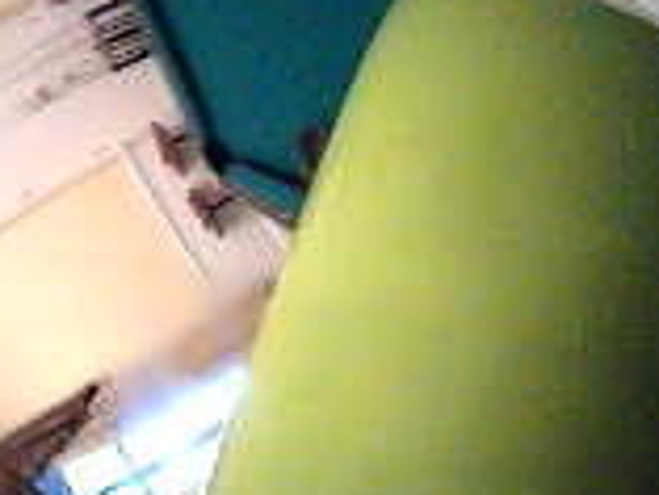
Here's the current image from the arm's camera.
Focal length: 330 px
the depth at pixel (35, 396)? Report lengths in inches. That's 74.8 inches.
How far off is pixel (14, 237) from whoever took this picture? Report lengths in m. Maybe 1.777 meters.
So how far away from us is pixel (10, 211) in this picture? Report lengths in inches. I'd estimate 69.5 inches.
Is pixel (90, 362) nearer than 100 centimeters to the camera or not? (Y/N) N
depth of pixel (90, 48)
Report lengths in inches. 70.5 inches.
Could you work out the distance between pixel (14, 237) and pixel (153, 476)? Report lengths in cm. 262.1 centimeters
